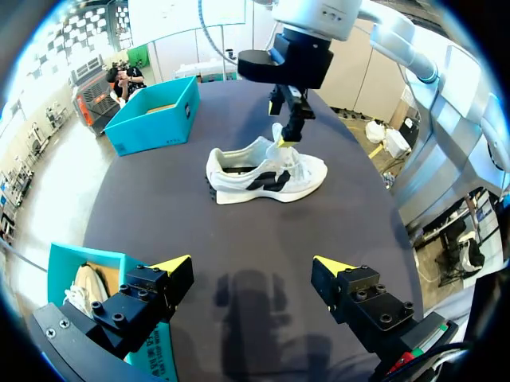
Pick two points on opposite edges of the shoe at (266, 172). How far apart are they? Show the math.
Physical size ≈ 14.5 cm
Edges: (253, 141), (278, 201)
Apparent size = sqrt((278 - 253)^2 + (201 - 141)^2) = 65 px
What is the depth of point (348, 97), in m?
1.93
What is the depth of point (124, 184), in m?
0.42
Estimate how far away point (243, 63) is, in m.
0.16
